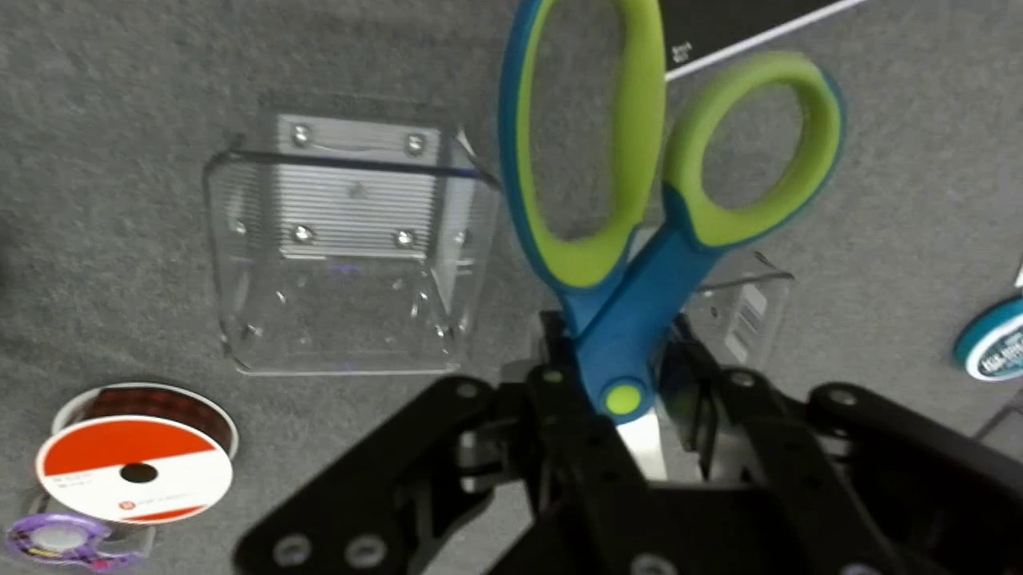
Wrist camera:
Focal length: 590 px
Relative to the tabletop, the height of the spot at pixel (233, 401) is 0.00 m.
